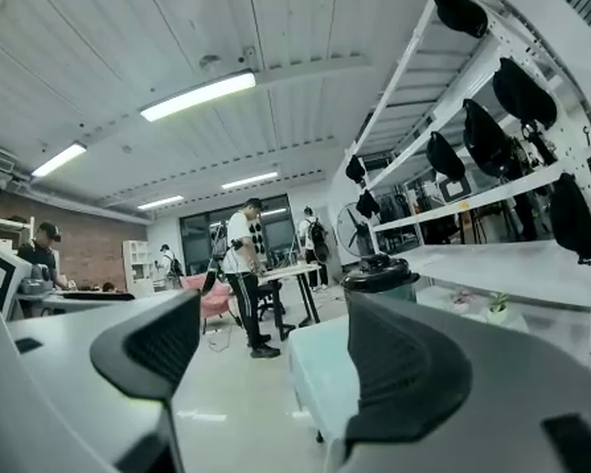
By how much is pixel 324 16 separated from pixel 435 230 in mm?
2869

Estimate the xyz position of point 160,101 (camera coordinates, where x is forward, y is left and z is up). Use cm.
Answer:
(130.8, 122.8, 120.6)

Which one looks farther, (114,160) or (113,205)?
(113,205)

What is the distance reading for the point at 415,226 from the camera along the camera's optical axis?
7.275 feet

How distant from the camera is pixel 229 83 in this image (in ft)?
4.50

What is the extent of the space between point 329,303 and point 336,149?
3.05 meters

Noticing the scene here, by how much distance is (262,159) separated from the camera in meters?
3.71

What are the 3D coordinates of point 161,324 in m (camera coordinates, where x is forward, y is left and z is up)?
(0.063, 0.047, -0.034)

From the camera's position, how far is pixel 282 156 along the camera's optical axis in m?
3.74

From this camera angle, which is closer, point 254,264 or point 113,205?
point 254,264

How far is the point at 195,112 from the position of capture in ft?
6.74

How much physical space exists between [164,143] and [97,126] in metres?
1.03

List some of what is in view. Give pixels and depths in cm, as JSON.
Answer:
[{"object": "cooker", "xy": [381, 278], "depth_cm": 63.9}]

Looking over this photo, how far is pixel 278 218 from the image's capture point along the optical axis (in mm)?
4905

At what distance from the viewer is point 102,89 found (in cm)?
114.9

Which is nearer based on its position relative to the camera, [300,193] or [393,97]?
[393,97]

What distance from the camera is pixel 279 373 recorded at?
5.401 ft

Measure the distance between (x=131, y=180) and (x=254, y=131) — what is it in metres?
2.83
